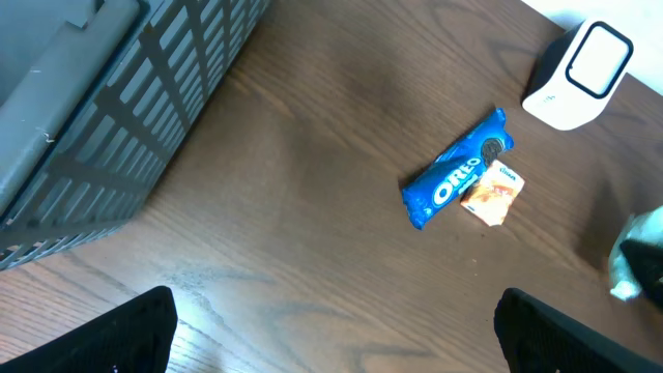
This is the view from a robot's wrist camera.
Looking through the camera, the spot at [571, 352] is about 0.066m away.
A straight line from the spot at [595, 220] to the spot at [9, 150] would be 0.637m long.
distance from the spot at [489, 24] to the spot at [545, 36] is roughly 0.101m
In this photo, of the spot at [470, 55] and the spot at [9, 150], the more distant one is the spot at [470, 55].
The spot at [545, 36] lies at roughly 0.517m from the camera.
The spot at [595, 220] appears at a camera distance of 0.498m.
